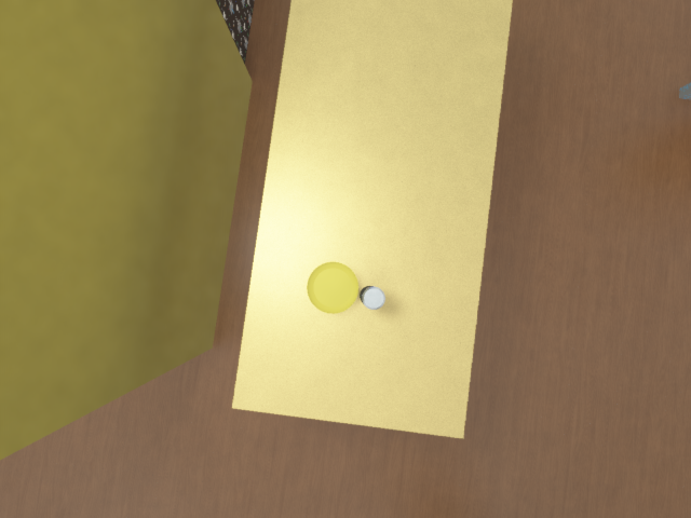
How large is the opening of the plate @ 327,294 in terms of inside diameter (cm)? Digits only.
13.2
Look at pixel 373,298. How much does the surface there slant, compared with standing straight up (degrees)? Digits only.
90
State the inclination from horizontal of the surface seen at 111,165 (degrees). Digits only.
90
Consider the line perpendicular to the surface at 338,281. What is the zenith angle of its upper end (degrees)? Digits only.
0
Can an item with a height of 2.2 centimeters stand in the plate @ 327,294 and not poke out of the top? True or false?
False
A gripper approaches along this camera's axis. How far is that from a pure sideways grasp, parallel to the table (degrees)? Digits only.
87
